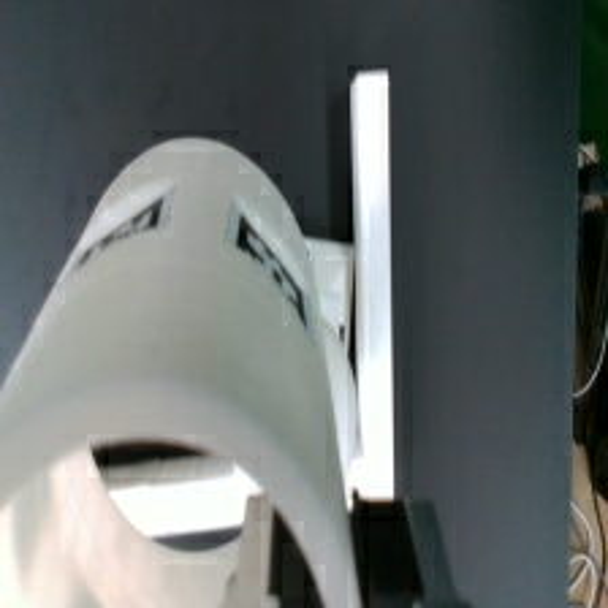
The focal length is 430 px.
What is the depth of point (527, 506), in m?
0.343
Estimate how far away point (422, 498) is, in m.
0.337
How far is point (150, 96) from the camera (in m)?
0.305
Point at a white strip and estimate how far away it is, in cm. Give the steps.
Pixel: (375, 476)
Edge pixels: (356, 285), (389, 284)
Size in the image = sqrt((389 - 356)**2 + (285 - 284)**2) = 33 px
Actual size ~ 2.2 cm
Distance = focal length * actual size / size in the image = 430 * 2.2 / 33 = 28.7 cm
